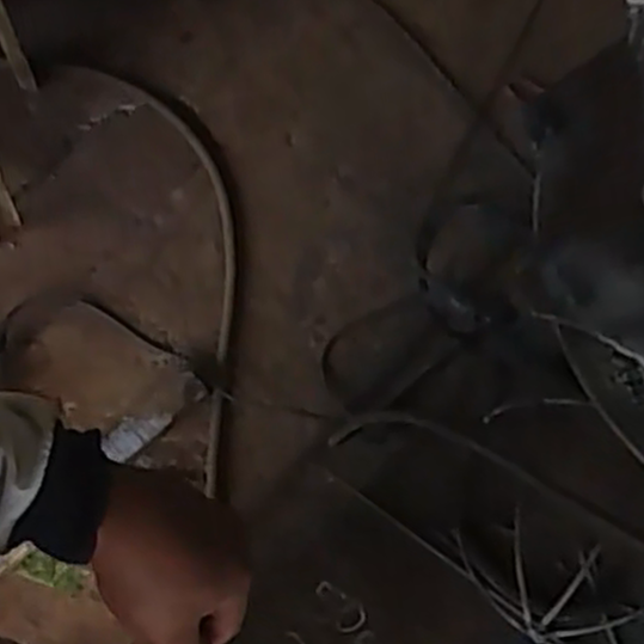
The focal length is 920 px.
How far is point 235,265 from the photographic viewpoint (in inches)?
61.18

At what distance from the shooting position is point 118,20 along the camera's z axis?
1.640 metres

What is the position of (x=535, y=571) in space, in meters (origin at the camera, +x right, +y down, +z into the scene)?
(0.202, 0.241, 0.896)

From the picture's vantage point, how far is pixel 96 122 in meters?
1.599

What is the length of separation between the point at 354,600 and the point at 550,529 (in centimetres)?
20.7

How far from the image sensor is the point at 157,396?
1405 millimetres

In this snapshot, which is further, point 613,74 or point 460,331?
point 460,331

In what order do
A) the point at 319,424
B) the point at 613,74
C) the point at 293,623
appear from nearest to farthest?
the point at 613,74 → the point at 293,623 → the point at 319,424

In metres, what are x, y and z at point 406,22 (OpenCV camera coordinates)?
(0.145, -0.541, 1.801)

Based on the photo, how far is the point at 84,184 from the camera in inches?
60.86

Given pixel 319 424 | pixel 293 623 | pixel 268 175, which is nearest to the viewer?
pixel 293 623

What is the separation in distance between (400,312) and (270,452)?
311 mm

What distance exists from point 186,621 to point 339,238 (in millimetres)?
1174

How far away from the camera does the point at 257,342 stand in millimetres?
1502

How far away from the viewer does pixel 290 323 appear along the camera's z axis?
1515 millimetres

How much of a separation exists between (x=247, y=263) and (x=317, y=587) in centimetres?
81.2

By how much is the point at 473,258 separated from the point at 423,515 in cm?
51.9

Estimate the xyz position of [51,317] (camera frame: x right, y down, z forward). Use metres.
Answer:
(-0.441, -0.008, 1.469)

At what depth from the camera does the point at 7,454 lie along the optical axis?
0.394 m

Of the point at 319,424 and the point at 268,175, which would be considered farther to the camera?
the point at 268,175

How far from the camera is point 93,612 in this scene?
50.23 inches

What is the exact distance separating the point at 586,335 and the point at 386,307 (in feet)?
2.947
